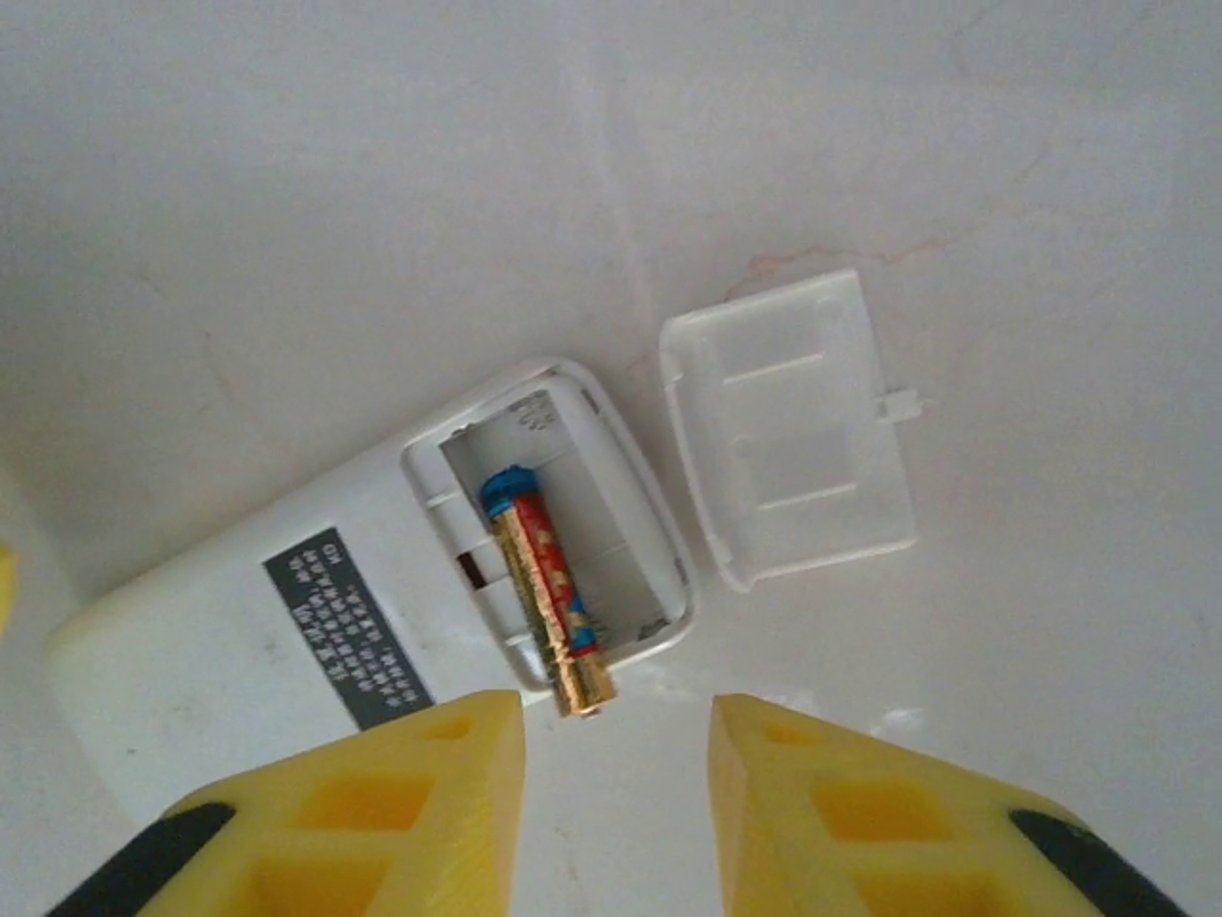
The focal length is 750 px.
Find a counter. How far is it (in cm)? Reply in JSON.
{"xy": [289, 155], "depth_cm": 13.7}
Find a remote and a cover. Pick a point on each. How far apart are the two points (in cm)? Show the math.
Remote: pixel (231, 640), depth ≈ 14.1 cm
Cover: pixel (787, 426), depth ≈ 13.0 cm
Gap in the image plane ≈ 11.0 cm
Depth gap = 14.1 − 13.0 = 1.1 cm
Straight-line distance = √(gap in the image plane² + depth gap²) = √(11.0² + 1.1²) = 11.1 cm
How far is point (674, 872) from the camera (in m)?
0.152
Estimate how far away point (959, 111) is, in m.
0.115
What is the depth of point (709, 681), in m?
0.142
